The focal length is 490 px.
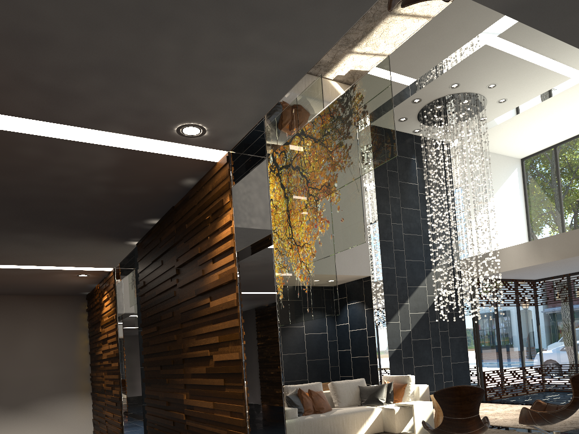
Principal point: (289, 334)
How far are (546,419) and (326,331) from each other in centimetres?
552

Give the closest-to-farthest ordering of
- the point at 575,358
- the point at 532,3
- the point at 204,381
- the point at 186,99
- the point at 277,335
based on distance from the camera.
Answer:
the point at 532,3 → the point at 186,99 → the point at 277,335 → the point at 204,381 → the point at 575,358

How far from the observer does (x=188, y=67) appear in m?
2.46

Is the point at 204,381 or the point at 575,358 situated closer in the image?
the point at 204,381

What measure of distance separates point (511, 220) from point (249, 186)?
10462 millimetres

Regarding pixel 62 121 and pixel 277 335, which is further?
pixel 277 335

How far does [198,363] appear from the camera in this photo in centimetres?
417

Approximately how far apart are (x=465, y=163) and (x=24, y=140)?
799 cm

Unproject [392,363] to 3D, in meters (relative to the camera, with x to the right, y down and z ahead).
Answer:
(2.07, 0.58, 9.80)

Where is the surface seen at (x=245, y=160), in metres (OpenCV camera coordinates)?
(-0.32, -1.26, 3.55)

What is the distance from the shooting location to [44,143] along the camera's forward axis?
3165 mm

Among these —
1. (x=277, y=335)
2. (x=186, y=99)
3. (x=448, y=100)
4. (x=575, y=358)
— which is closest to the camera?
(x=186, y=99)

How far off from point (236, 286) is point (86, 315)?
23.4 feet

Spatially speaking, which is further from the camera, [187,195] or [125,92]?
[187,195]

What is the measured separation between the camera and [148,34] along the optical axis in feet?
7.22

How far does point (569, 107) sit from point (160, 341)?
967cm

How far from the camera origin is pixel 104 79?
2.52 m

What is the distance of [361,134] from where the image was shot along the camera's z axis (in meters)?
4.12

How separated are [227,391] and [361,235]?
1.75 meters

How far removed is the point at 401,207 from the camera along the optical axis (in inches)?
403

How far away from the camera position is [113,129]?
304cm

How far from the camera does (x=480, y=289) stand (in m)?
11.3

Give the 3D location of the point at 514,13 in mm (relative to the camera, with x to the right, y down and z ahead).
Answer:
(1030, -1468, 2229)
